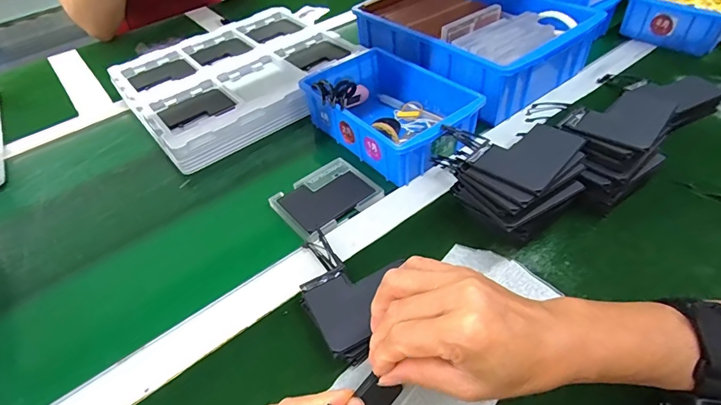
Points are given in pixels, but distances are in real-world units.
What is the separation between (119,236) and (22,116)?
34.9 centimetres

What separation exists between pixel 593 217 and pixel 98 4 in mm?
873

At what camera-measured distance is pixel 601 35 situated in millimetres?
669

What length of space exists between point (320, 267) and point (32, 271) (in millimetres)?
307

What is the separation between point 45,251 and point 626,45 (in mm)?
835

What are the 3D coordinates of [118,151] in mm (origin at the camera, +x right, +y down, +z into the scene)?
(-321, -67, 540)

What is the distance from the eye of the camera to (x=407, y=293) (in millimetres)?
256

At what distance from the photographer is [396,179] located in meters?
0.446

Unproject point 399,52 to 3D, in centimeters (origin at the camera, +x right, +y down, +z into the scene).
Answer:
(5.6, -21.4, 58.2)

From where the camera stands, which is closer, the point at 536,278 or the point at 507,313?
the point at 507,313

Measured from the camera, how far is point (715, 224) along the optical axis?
0.382m

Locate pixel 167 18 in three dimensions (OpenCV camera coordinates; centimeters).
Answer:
(-41.2, -39.3, 86.9)

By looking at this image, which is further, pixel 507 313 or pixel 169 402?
pixel 169 402

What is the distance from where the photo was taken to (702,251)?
36.4cm

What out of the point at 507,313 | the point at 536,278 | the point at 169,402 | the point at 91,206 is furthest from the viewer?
the point at 91,206

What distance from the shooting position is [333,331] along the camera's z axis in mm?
311

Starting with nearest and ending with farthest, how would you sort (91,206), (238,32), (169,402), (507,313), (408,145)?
(507,313)
(169,402)
(408,145)
(91,206)
(238,32)

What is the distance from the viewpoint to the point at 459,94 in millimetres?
478

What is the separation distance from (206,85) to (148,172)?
0.506 ft

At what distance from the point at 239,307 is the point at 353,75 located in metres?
0.342

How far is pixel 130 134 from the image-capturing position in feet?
1.847

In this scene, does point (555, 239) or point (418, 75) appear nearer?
point (555, 239)

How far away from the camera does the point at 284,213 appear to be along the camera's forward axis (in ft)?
1.415
